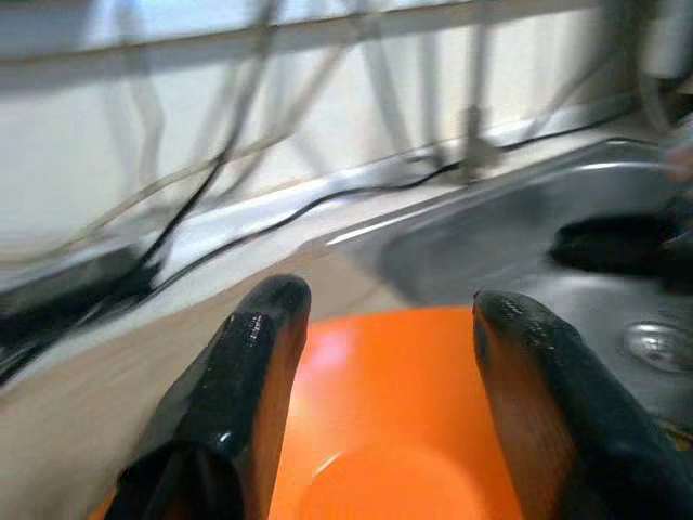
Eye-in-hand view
i need the depth for point (456, 79)
Report lengths in millimeters. No need to be exact. 554
Point (348, 90) is how far from the camera in millimeters? No need to be exact. 488
How much farther away does point (391, 206) sit than point (347, 483) in millimeters? No need to be exact. 295
Where along the depth axis is point (577, 79), counting from the camera in millimeters? No need to be exact. 667
I'd like the distance from the camera to point (109, 395). Report lengths in millimeters. No need to be exact. 303
How far does point (358, 354) lie from the point of view of this shot in millimeters? No need to be exact. 248
